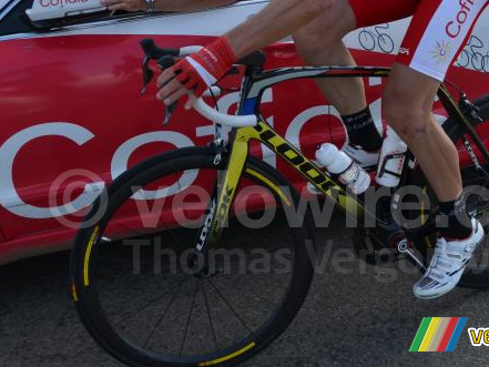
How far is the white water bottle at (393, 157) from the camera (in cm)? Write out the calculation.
Edge pixels: (394, 131), (383, 187)
Actual size ≈ 21.9 cm
Apparent size = √((394 − 383)² + (187 − 131)²) = 57 px
Focal length ≈ 830 px
Distance from the camera = focal length × actual size / apparent size = 830 × 21.9 / 57 = 318.9 cm
